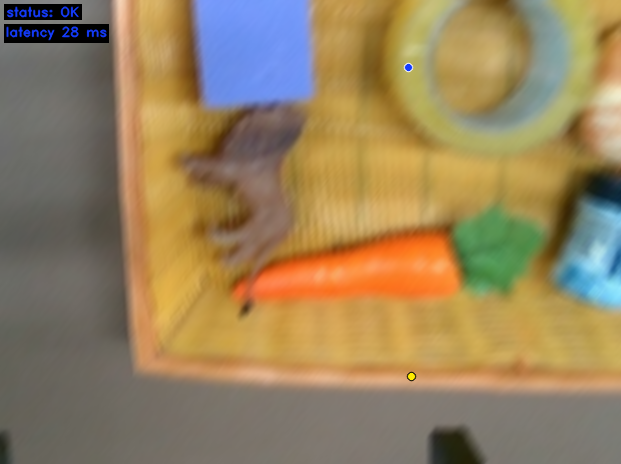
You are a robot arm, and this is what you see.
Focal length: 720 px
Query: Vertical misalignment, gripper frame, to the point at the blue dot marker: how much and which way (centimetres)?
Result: up 9.6
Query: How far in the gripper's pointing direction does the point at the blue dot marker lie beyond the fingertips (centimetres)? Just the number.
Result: 24.0
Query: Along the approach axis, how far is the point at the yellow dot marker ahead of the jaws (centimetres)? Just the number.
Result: 24.1
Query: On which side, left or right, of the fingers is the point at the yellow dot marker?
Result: right
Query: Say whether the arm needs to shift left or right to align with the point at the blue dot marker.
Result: right
